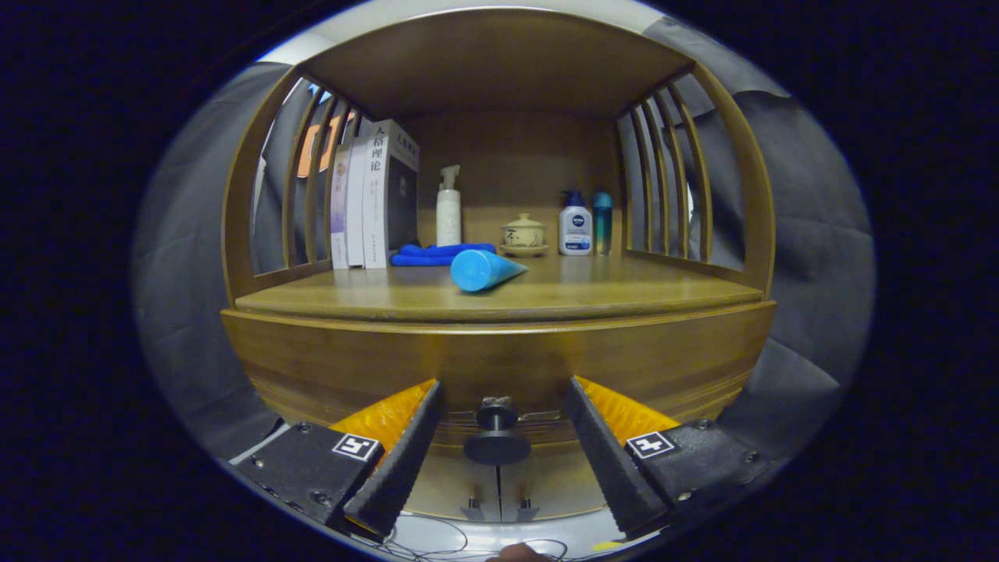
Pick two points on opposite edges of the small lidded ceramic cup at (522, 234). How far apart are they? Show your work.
True size ≈ 7.0 cm
Endpoints: (502, 234), (545, 234)
Apparent size = 545 - 502 = 43 px
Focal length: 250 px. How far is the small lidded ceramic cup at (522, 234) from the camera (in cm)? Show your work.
Distance from the camera = focal length * true size / apparent size = 250 * 7.0 / 43 = 40.7 cm
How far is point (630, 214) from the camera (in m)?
0.429
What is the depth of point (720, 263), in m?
0.224
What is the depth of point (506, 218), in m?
0.459
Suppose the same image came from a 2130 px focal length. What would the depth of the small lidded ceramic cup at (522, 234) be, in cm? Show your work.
Distance from the camera = focal length * true size / apparent size = 2130 * 7.0 / 43 = 346.7 cm
